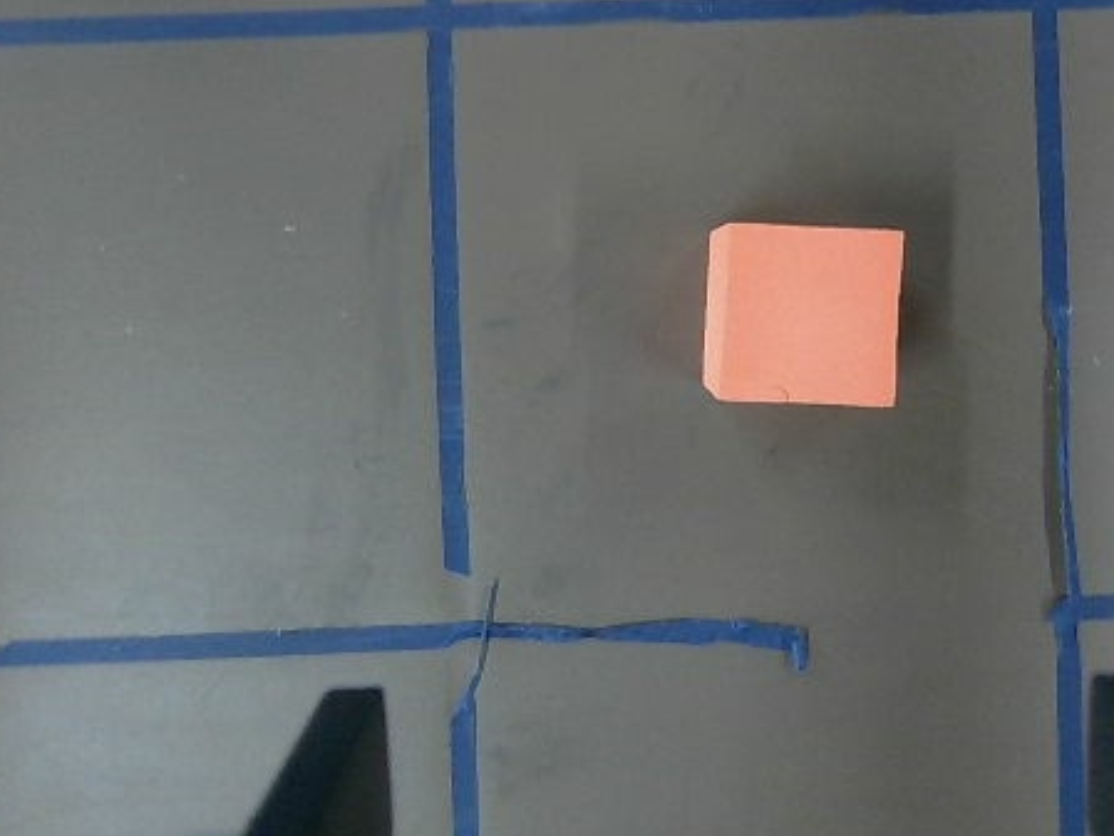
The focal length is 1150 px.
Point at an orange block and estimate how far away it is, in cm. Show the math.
Position in the image: (802, 301)
Opposite edges: (800, 403), (807, 227)
Apparent span = √((807 - 800)² + (403 - 227)²) = 176 px
Real span ≈ 5.9 cm
Distance from the camera = focal length × real span / apparent span = 1150 × 5.9 / 176 = 38.6 cm
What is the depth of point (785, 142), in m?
0.447
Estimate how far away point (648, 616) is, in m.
0.449
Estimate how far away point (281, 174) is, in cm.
44.3
